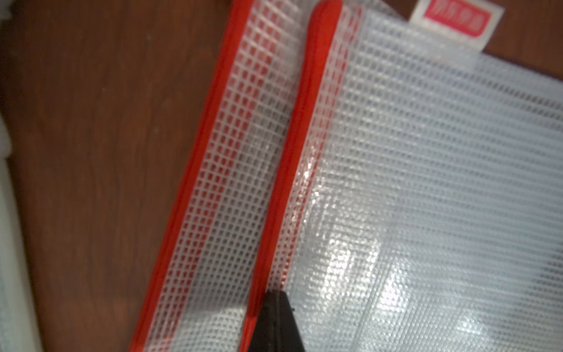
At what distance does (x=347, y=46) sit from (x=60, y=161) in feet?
0.384

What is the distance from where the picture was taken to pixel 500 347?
117 millimetres

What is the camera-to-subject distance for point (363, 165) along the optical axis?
3.36 inches

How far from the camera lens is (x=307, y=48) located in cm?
7.3

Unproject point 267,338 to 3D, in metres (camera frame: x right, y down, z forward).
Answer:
(-0.004, 0.049, 0.066)

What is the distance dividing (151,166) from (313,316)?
0.097m

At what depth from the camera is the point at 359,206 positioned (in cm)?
9.0

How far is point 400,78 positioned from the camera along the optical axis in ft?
0.255

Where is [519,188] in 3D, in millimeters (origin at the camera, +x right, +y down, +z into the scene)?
(107, 5, 94)

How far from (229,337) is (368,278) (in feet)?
0.239

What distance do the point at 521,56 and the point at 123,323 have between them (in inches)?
7.99

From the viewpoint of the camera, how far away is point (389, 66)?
7.6 cm

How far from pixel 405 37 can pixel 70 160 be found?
0.442 ft

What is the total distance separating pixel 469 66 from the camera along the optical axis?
80 millimetres

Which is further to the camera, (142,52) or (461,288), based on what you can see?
(461,288)

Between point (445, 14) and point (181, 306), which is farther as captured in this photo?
point (181, 306)

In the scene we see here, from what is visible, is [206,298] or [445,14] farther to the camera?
[206,298]

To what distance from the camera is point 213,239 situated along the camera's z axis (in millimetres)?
90

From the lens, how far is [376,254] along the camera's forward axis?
95 mm

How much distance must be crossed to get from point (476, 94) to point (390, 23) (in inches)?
1.75

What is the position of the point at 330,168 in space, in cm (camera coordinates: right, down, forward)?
(2.0, -0.3, 8.5)
